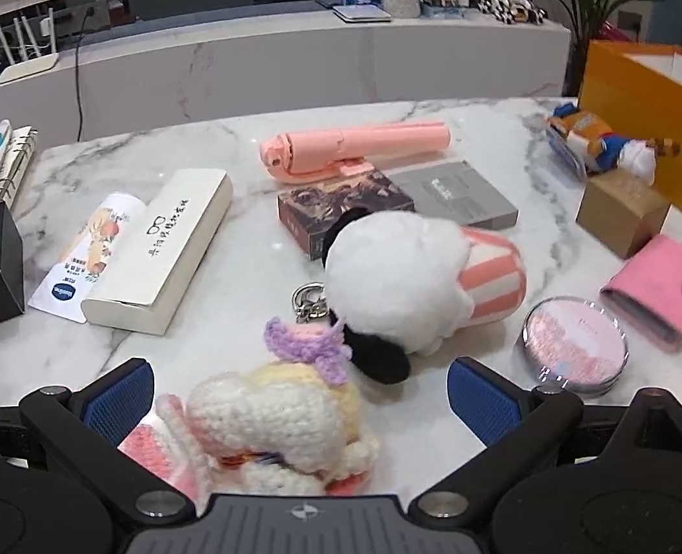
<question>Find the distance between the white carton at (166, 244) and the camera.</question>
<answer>319 mm.</answer>
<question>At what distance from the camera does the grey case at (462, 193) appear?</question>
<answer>384 mm.</answer>
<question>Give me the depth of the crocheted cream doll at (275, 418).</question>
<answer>165 mm.</answer>
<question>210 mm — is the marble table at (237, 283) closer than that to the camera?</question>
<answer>Nope.</answer>
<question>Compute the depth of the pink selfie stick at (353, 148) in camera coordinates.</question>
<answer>414 mm.</answer>
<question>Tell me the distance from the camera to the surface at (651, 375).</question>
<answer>262 mm.</answer>
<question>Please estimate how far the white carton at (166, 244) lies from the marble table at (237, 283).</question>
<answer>57 mm.</answer>
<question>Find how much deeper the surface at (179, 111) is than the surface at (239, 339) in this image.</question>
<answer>999 mm.</answer>
